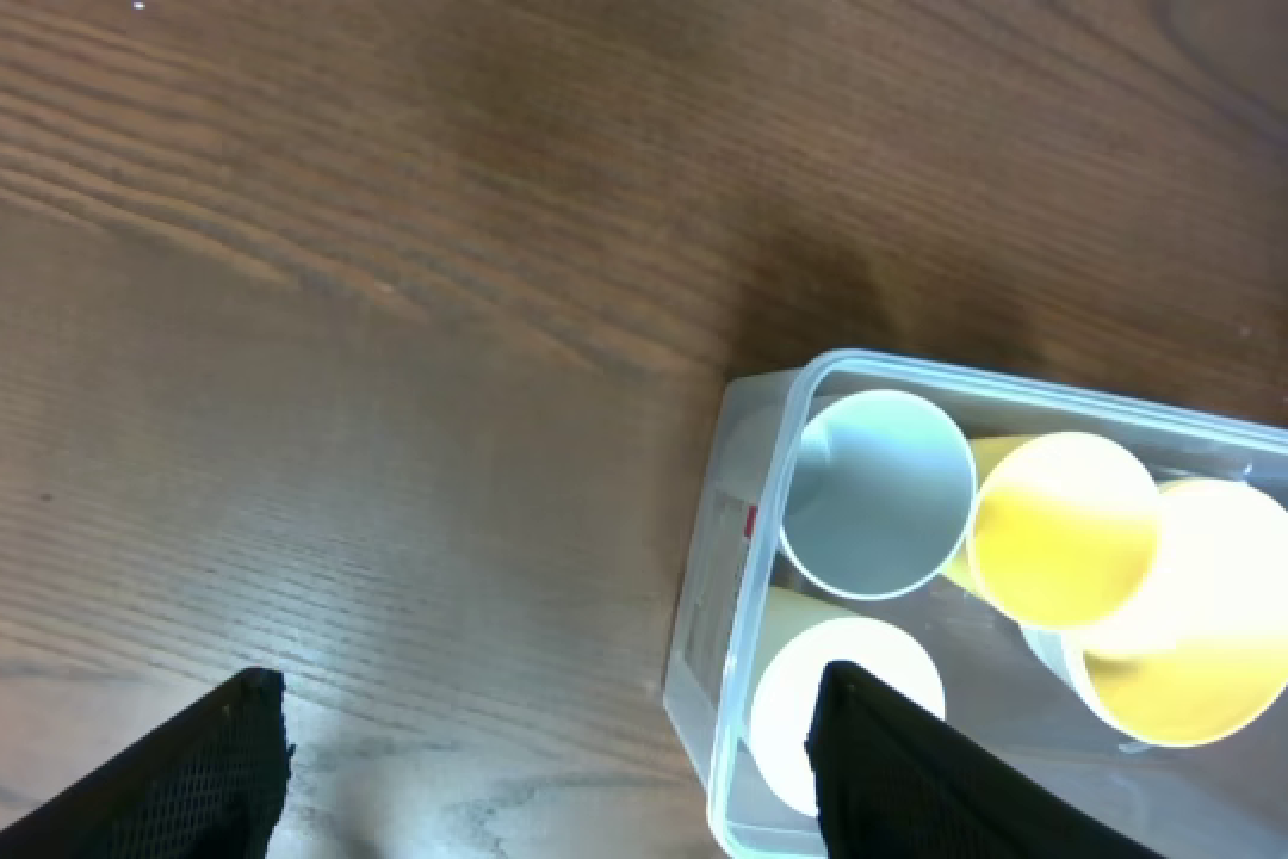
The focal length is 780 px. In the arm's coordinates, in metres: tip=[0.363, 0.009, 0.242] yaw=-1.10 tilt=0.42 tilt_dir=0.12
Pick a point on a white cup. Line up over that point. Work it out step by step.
White cup: pixel (886, 478)
Spot straight below the gripper: (442, 472)
Error right in the image ≈ 0.181 m
Error up in the image ≈ 0.003 m
Image right, in the arm's axes = (cos(yaw), sin(yaw)) = (cos(-1.10), sin(-1.10)) = (0.454, -0.891)
Image up, in the arm's axes = (-sin(yaw), cos(yaw)) = (0.891, 0.454)
Move = error right * image right + error up * image up = 0.181 * (0.454, -0.891) + 0.003 * (0.891, 0.454) = (0.085, -0.160) m
Goal = tip + move = (0.363, 0.009) + (0.085, -0.160) = (0.448, -0.151) m
Length of the move = sqrt(0.085^2 + (-0.160)^2) = 0.181 m
Lined up to begin with (within 0.02 m)? 0.181 >= 0.02, so no
